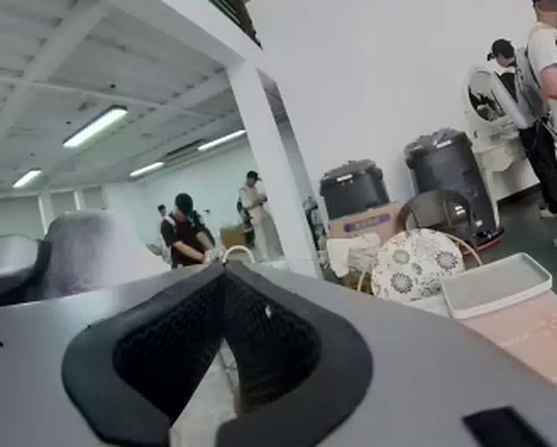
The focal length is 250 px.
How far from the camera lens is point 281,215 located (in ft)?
7.821

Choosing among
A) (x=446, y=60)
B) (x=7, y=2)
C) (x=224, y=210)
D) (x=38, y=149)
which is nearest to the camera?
(x=7, y=2)

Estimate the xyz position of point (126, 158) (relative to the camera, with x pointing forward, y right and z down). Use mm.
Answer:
(4650, -3185, -1235)

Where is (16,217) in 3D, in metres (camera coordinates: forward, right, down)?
(3.604, -5.107, 0.299)

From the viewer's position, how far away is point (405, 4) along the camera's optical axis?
7.291ft

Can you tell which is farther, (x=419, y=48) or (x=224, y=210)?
(x=224, y=210)

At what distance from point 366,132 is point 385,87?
1.849ft

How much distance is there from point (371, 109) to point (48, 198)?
19.935 ft

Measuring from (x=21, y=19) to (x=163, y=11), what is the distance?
1002 mm

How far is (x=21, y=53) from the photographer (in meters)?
0.983

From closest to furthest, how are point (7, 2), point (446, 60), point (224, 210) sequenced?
point (7, 2), point (446, 60), point (224, 210)

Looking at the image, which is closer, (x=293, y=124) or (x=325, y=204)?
(x=325, y=204)

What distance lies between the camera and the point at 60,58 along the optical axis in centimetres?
108.4

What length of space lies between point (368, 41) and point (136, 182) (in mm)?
5423

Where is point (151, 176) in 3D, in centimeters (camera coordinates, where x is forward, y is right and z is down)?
(548.1, -295.9, -98.2)

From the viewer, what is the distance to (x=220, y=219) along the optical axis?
18.294ft

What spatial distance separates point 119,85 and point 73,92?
503mm

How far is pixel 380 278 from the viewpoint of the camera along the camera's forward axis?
1.231m

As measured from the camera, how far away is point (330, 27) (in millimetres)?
2518

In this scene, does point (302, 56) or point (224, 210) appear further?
point (224, 210)

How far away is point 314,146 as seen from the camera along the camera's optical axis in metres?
2.991

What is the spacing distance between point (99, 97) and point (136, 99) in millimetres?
501

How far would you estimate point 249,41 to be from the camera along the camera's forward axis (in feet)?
7.787
